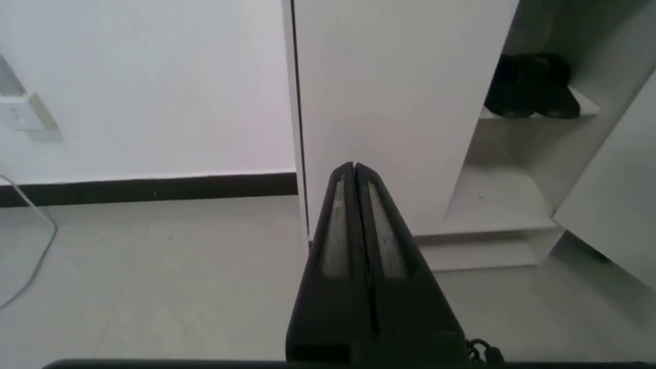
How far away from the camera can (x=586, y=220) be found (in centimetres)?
65.7

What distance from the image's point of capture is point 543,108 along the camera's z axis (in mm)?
587

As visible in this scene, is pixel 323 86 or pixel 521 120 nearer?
pixel 323 86

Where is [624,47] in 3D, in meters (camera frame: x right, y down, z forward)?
(0.503, -0.238, 0.558)

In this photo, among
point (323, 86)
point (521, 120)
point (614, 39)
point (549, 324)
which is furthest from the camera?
point (521, 120)

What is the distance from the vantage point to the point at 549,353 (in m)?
0.677

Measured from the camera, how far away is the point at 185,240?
886 millimetres

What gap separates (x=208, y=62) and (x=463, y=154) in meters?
0.562

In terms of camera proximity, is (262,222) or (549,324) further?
(262,222)

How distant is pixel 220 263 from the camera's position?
2.749 feet

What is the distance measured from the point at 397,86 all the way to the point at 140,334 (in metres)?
0.708

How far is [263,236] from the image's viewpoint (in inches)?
35.35

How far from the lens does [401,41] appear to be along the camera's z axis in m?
0.431

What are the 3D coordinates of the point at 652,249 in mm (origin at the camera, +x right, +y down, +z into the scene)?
(567, 103, 577)

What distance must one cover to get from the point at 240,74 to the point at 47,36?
384 mm

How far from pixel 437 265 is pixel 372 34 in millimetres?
569

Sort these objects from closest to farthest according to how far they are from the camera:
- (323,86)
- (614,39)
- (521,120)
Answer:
(323,86)
(614,39)
(521,120)

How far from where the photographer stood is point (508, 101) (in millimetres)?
596

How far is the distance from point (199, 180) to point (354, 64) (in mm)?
648

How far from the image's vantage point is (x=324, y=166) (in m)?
0.555

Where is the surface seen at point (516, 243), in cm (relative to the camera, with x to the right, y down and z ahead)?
(48.1, 13.4, 84.0)

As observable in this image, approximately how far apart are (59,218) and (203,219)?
40.1cm

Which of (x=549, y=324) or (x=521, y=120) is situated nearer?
(x=549, y=324)
